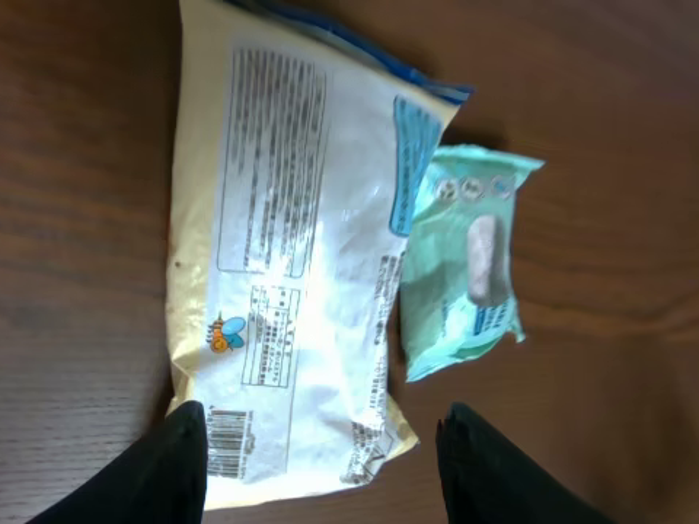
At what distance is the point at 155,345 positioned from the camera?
207 millimetres

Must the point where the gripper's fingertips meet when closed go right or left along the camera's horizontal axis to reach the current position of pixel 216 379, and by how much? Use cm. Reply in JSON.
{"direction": "left", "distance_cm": 4.4}

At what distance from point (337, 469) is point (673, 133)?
34.6 centimetres

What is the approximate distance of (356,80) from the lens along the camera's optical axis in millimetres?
177

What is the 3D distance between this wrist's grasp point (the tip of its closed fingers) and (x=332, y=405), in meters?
0.100

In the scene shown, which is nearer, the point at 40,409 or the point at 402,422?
the point at 40,409

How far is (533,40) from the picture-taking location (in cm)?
29.0

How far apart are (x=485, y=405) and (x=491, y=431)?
23.7 centimetres

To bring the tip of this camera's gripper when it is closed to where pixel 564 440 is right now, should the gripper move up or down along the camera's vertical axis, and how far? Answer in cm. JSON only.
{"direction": "down", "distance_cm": 9.0}

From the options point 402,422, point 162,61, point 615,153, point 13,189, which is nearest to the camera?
point 13,189

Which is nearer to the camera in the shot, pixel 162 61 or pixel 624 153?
pixel 162 61

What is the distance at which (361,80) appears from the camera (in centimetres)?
17.9

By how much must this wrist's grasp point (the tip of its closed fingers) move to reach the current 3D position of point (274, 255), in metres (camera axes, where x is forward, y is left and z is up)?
(0.084, 0.022, 0.036)

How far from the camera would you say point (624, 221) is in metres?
0.343

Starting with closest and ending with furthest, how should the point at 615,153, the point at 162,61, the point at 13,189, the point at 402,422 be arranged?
the point at 13,189
the point at 162,61
the point at 402,422
the point at 615,153

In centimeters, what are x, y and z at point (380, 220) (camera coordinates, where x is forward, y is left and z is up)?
(17.8, -1.1, 1.5)

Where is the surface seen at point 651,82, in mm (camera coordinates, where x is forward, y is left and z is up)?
(344, -212, 126)

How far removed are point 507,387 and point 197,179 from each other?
23.4 cm

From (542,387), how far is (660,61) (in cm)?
24.5

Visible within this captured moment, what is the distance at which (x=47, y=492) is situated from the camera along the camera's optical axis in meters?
0.192

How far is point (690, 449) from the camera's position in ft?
1.355

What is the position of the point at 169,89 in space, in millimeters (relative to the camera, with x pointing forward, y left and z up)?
(199, 78, 75)

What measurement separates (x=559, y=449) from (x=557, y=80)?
24.6 cm

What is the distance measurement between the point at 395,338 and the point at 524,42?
0.191 meters

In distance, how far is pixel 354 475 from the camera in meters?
0.197

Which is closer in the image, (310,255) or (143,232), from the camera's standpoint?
(310,255)

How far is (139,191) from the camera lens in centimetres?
19.7
